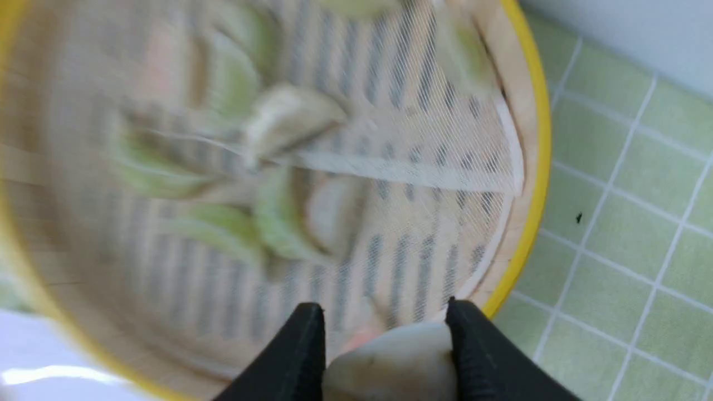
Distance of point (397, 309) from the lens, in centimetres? Roughly 25.9 centimetres
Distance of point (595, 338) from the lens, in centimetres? Roughly 29.0 centimetres
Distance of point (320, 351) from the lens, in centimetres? Roughly 10.4 centimetres
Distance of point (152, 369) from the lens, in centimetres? Roughly 24.4 centimetres
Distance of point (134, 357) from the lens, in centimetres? Roughly 24.3 centimetres
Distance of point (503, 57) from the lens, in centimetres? Roughly 24.7 centimetres
